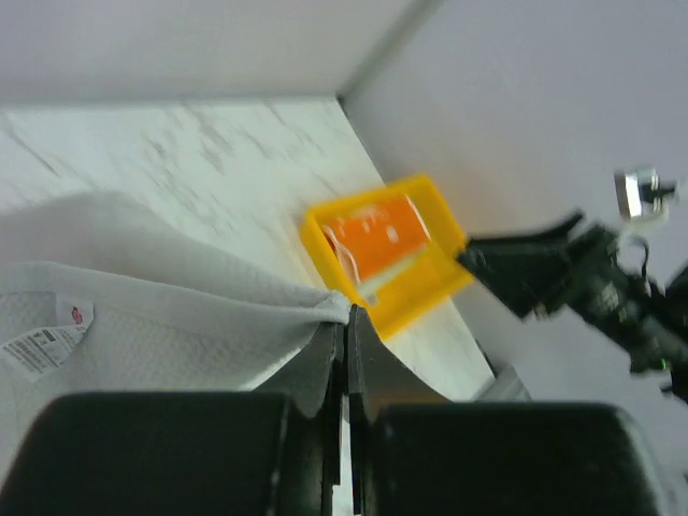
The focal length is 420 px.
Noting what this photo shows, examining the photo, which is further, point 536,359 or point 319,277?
point 536,359

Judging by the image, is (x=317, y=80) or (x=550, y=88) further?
(x=317, y=80)

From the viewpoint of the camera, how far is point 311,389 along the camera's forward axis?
75 mm

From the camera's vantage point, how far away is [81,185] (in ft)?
1.807

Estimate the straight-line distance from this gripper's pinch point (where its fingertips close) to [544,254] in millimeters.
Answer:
265

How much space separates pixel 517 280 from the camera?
0.366 metres

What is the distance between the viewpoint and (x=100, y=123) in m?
0.603

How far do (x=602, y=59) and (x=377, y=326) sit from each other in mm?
572

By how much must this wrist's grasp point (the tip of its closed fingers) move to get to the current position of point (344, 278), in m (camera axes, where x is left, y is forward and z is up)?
(0.007, 0.523, -0.012)

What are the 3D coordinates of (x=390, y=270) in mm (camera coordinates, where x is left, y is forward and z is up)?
(-78, 803, -20)

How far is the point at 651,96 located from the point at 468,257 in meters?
0.512

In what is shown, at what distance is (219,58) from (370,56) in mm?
363

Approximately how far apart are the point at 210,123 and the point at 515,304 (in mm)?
589

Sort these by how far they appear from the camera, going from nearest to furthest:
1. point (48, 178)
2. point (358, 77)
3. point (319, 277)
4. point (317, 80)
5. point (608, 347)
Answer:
point (48, 178), point (319, 277), point (608, 347), point (317, 80), point (358, 77)

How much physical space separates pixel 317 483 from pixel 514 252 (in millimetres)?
341

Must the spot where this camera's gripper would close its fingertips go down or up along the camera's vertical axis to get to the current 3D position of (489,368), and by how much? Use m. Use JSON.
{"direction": "down", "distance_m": 0.213}

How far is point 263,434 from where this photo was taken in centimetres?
3.2

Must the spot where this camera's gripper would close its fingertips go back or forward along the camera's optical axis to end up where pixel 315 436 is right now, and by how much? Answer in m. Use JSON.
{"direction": "back", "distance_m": 0.104}

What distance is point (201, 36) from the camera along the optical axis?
0.615m

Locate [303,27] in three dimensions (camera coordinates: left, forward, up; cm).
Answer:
(7.9, 71.3, 39.6)

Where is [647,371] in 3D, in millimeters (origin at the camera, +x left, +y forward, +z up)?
(-262, 366, -98)

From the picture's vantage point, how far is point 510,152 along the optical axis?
2.659ft

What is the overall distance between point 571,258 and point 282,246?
464mm

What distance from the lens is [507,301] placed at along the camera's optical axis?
371 mm

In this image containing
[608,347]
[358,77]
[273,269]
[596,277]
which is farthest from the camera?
[358,77]

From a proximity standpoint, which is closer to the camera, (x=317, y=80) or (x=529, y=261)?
(x=529, y=261)

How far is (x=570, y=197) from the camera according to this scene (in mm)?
766
